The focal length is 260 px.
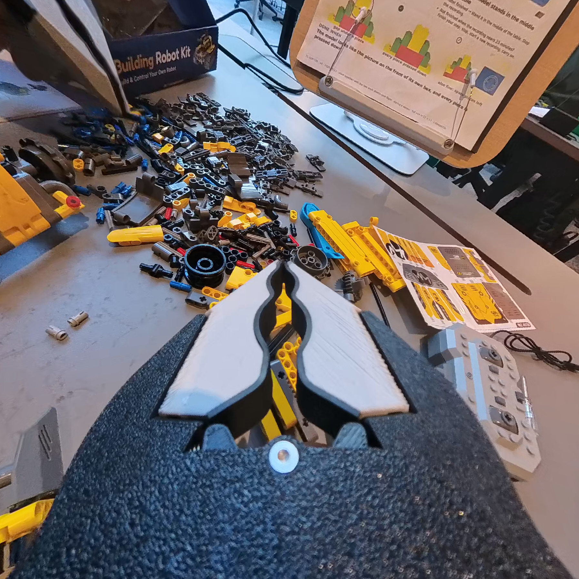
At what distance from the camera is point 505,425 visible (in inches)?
6.68

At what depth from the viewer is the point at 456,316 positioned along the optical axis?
27.0 cm

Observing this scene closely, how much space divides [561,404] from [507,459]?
0.15m

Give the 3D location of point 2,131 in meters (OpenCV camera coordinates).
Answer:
(-0.260, -0.143, 0.231)

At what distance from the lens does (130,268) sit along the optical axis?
0.635 feet

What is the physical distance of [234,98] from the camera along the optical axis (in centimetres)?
42.1

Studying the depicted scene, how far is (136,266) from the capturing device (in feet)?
0.65

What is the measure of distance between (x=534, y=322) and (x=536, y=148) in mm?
1427

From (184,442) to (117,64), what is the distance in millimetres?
407

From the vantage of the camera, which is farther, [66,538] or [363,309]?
[363,309]

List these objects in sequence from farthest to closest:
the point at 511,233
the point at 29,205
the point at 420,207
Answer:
the point at 511,233 > the point at 420,207 > the point at 29,205

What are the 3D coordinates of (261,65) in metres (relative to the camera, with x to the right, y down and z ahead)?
(-0.062, -0.480, 0.557)

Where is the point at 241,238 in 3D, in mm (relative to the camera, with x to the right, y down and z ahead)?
(-45, -47, 237)

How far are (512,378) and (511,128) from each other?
1.218 feet

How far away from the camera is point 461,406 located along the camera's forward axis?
0.07 metres

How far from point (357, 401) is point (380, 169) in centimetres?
45.5

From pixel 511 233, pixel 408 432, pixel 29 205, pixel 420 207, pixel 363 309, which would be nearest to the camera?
pixel 408 432

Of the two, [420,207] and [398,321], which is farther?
[420,207]

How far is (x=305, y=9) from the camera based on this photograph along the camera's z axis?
1.169 feet

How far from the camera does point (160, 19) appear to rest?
13.08 inches

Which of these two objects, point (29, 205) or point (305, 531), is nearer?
point (305, 531)

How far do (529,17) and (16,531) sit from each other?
628 mm

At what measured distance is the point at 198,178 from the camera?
267 mm
